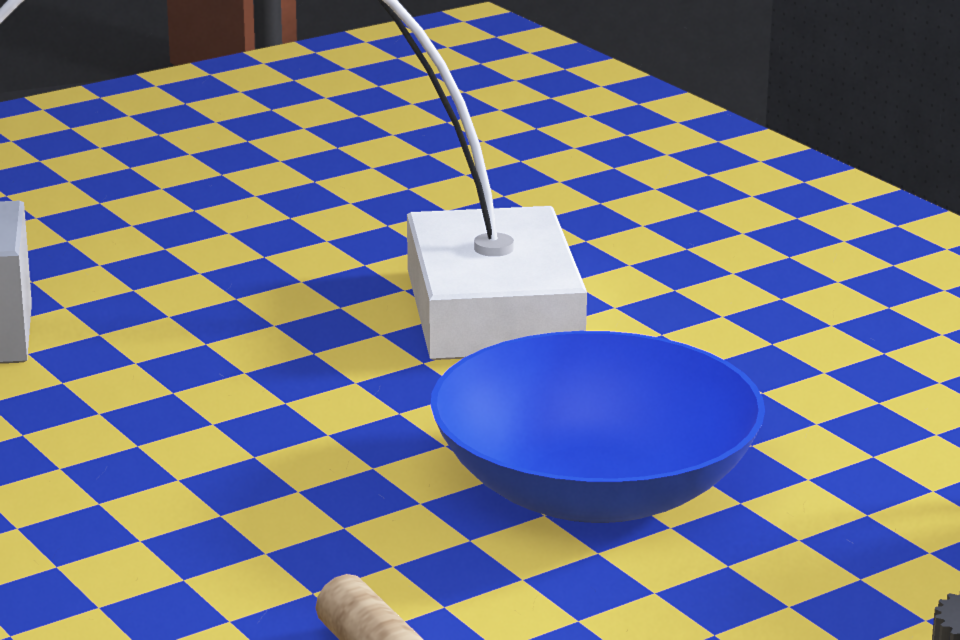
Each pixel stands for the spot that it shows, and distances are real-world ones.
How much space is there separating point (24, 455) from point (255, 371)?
140 mm

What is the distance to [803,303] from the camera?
1.395 m

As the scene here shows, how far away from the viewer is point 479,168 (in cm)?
136.6

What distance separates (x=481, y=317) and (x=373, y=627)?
0.306 metres

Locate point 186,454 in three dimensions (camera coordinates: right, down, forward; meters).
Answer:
(-0.143, 0.065, 1.231)

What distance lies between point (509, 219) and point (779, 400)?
8.03 inches

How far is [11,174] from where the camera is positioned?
1.563 m

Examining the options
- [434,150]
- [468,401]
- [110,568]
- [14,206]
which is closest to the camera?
[110,568]

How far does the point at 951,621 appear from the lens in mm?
1050

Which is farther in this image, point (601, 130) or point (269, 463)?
point (601, 130)

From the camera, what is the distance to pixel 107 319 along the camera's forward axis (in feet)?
4.501

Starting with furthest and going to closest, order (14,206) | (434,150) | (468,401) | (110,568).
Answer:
(434,150) → (14,206) → (468,401) → (110,568)

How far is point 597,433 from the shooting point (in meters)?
1.242

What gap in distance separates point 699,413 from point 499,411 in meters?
0.097

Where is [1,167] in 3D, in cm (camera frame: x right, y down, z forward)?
(-29.7, -9.5, 157.4)

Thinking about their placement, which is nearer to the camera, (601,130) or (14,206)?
(14,206)

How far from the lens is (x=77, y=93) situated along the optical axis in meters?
1.696

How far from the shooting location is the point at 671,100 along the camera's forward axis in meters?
1.689

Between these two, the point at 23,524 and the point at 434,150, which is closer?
the point at 23,524

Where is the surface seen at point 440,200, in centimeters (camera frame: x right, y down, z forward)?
(-2.4, -7.2, 152.8)

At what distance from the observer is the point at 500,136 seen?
1.627 meters

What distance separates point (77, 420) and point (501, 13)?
0.688 meters

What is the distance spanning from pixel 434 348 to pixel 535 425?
10.5cm
